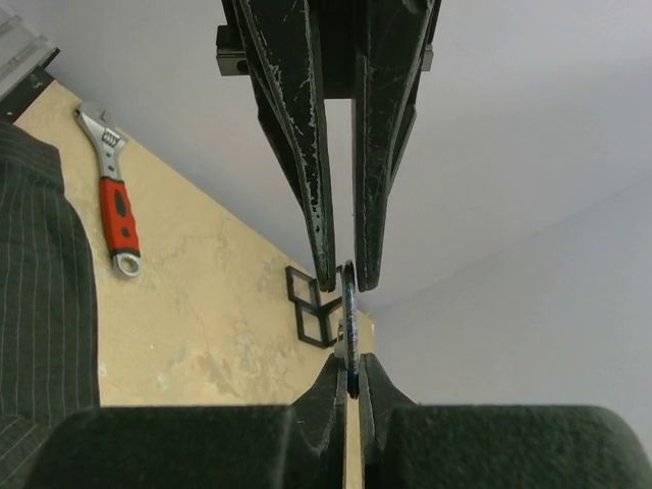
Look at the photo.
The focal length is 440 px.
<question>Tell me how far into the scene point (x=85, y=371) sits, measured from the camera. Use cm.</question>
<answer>approximately 43.1 centimeters</answer>
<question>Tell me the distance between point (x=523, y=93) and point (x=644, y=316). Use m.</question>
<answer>approximately 0.387 meters</answer>
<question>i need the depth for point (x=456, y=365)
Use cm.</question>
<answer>approximately 79.1 centimeters</answer>
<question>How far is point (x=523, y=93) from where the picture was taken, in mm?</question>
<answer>approximately 640 millimeters</answer>
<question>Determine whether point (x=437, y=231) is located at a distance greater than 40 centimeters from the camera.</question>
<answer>yep</answer>
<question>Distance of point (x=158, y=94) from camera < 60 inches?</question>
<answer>yep</answer>
